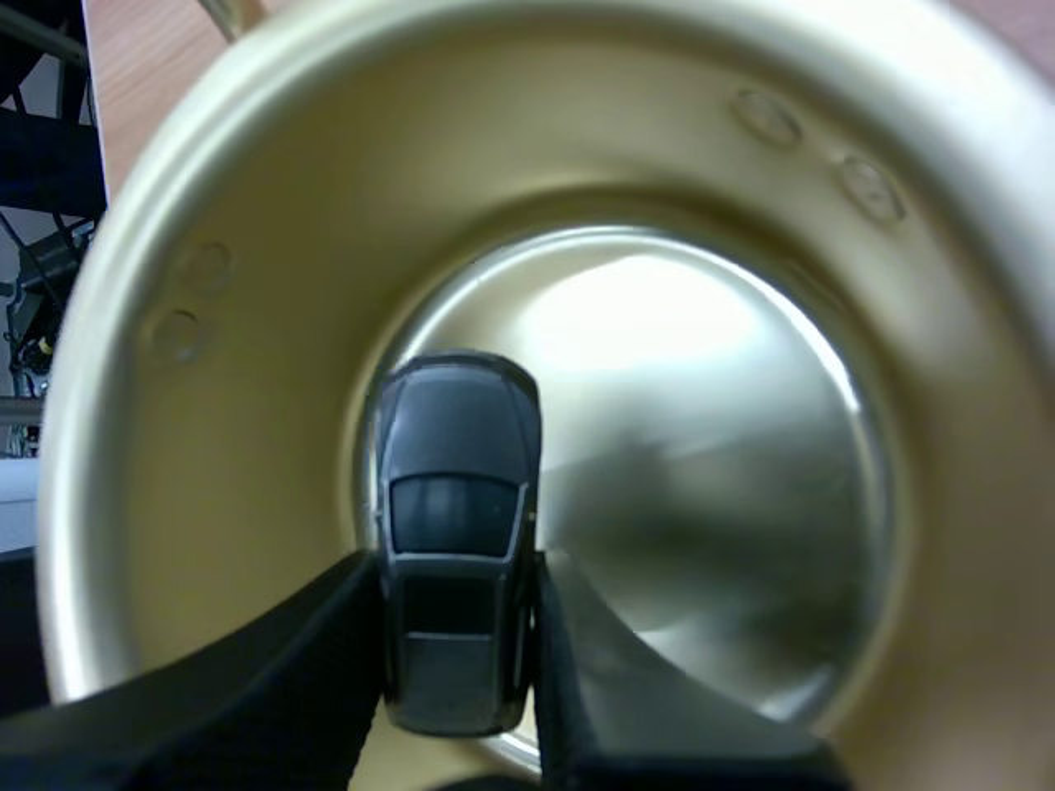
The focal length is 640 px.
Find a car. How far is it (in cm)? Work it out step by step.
Pixel: (454, 546)
Opposite edges: (379, 542), (534, 542)
Apparent size = 534 - 379 = 155 px
Actual size ~ 2.4 cm
Depth = focal length * actual size / apparent size = 640 * 2.4 / 155 = 9.9 cm
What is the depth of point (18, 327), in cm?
108.1
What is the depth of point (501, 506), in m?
0.098
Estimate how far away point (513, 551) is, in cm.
9.9
